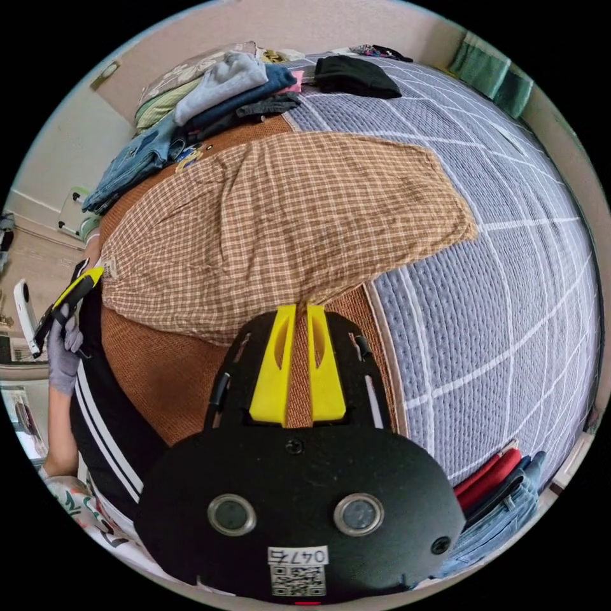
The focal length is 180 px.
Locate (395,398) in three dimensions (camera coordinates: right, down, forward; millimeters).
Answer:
(100, 101, 176)

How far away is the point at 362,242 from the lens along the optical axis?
0.556 feet

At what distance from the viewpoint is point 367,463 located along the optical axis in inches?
1.56

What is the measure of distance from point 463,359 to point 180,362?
37.6 cm

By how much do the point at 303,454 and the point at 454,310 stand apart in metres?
0.22

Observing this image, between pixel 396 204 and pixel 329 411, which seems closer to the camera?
pixel 329 411

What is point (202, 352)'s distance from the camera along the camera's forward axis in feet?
0.66

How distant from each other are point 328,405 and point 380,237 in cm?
16.5

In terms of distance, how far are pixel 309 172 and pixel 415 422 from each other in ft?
1.08

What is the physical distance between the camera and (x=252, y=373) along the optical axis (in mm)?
74

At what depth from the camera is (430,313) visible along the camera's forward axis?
0.17 meters

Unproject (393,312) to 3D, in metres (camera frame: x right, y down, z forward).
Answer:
(0.091, 0.003, 0.179)

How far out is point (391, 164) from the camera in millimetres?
170

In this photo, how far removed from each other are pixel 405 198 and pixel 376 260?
0.09 meters

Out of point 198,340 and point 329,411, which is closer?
point 329,411

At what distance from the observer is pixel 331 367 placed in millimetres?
77

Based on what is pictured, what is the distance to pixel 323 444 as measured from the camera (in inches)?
1.78

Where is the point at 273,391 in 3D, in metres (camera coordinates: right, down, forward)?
(-0.014, 0.033, 0.068)

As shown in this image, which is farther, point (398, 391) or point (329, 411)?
point (398, 391)

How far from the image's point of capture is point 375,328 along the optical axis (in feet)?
0.60

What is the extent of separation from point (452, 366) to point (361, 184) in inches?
9.62
